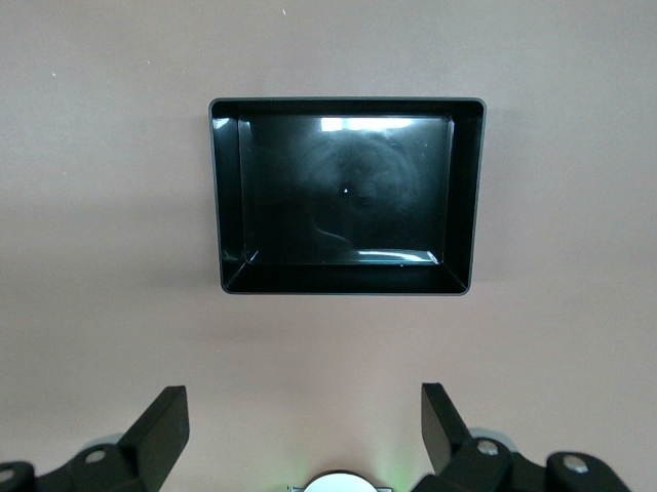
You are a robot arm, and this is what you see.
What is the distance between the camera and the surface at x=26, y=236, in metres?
0.607m

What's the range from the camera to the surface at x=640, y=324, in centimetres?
61.9cm

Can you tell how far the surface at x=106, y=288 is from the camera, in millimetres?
626mm

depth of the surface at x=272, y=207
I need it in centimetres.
59.0cm

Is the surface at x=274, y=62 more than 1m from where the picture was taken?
no

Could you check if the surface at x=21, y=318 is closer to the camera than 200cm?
yes

